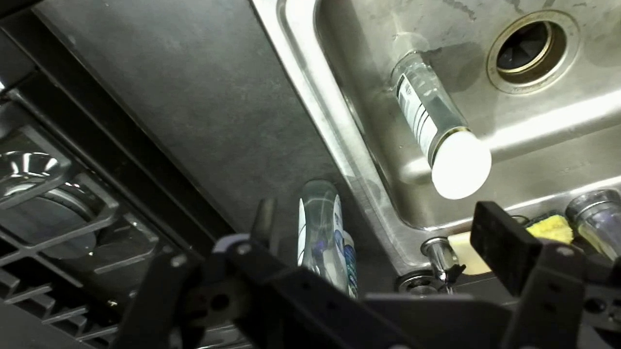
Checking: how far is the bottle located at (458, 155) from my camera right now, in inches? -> about 12.7 inches
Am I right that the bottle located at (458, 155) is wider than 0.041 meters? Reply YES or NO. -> YES
